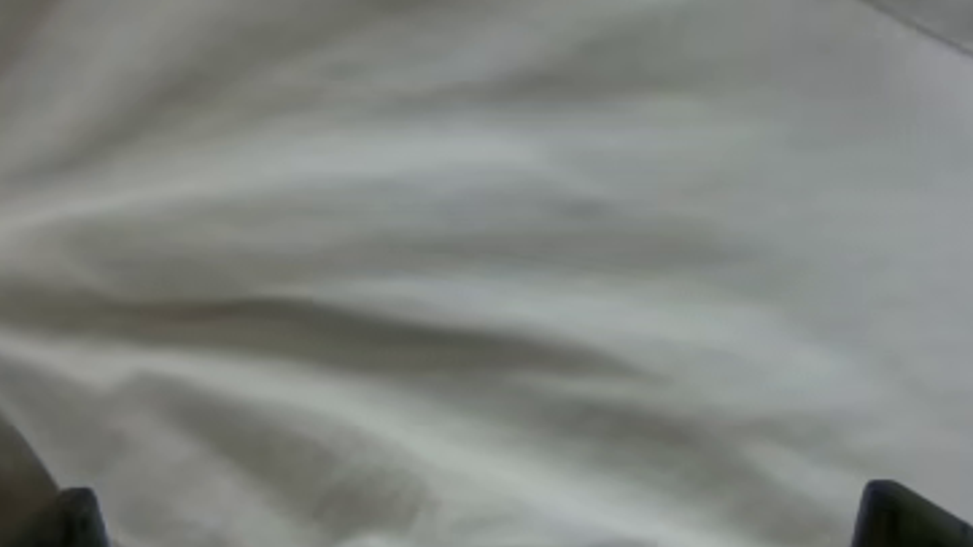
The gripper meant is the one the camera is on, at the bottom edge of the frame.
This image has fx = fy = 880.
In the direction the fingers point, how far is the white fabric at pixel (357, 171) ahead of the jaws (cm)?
The white fabric at pixel (357, 171): 7.0cm.
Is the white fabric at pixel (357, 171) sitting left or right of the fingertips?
It's left for the white fabric at pixel (357, 171).
